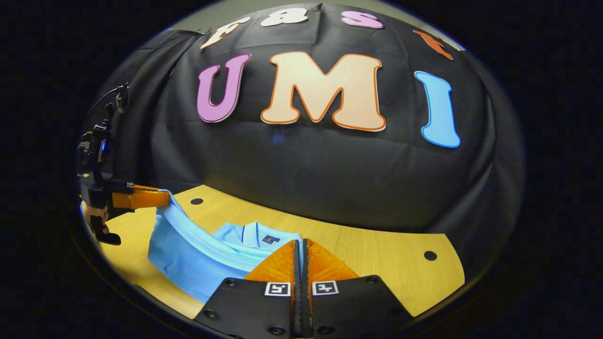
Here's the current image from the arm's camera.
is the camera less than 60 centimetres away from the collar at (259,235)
Yes
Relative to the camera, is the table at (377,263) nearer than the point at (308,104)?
Yes
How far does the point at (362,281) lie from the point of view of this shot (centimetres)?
Roughly 5.8 centimetres
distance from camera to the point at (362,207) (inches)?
Roughly 17.2 inches
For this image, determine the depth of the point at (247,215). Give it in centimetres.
Roughly 48.4 centimetres
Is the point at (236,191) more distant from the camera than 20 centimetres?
Yes
